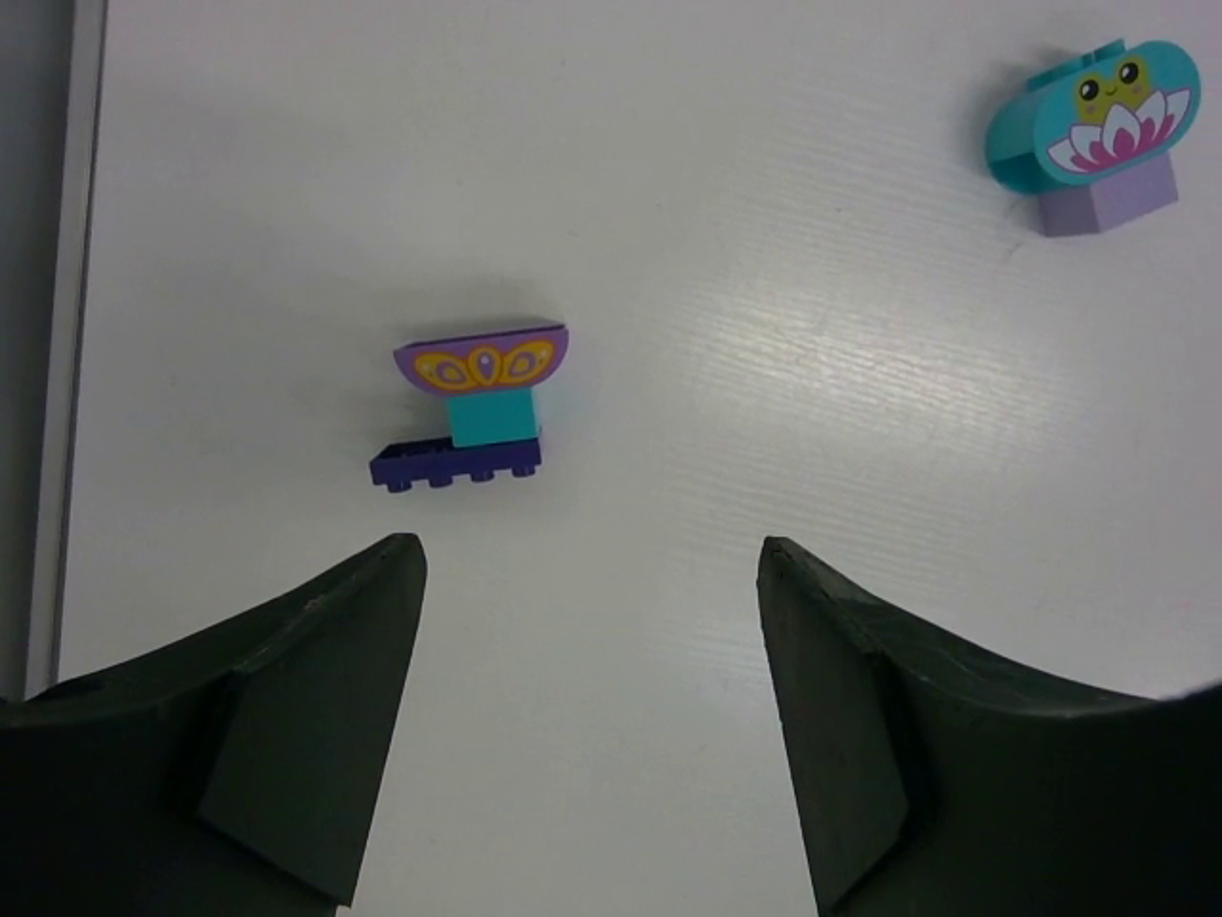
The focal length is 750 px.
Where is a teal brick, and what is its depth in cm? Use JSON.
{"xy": [485, 419], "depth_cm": 27.5}
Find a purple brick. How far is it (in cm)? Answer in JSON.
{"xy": [1135, 191], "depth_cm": 26.8}
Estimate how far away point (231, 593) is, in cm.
31.7
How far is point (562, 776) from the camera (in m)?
0.345
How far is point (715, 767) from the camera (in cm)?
34.8
